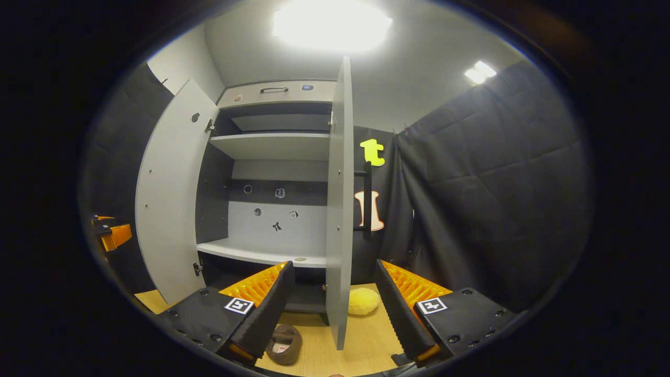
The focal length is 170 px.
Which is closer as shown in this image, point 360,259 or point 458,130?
point 458,130

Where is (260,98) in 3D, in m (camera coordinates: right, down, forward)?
(-0.305, -0.432, 0.520)

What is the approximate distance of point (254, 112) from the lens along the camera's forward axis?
58.9 cm

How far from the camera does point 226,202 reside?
27.69 inches

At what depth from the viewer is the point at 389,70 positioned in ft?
2.788

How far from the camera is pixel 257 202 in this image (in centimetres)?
74.8

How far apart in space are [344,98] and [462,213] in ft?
2.654

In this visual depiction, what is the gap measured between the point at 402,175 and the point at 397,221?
39.4 centimetres

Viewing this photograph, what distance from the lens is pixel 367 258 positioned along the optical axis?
1023 mm

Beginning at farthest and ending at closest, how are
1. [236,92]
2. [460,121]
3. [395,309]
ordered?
[460,121]
[236,92]
[395,309]

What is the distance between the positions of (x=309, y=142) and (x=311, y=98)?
0.200 m

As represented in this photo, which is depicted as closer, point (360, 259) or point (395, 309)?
point (395, 309)

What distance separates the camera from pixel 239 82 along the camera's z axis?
508mm

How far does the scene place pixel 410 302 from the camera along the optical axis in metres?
0.078

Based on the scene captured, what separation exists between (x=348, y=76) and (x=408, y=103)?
1214 mm

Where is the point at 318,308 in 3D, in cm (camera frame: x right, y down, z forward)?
(-5.7, 43.4, 42.1)

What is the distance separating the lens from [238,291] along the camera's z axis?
0.266 ft

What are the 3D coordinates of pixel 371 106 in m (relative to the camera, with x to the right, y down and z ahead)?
(0.304, -0.822, 1.212)

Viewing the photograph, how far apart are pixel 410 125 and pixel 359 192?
863mm

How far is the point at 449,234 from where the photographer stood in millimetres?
710

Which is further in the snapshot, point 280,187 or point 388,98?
point 388,98

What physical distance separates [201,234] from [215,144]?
16.54 inches

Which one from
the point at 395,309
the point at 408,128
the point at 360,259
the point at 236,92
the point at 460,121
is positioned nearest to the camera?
the point at 395,309
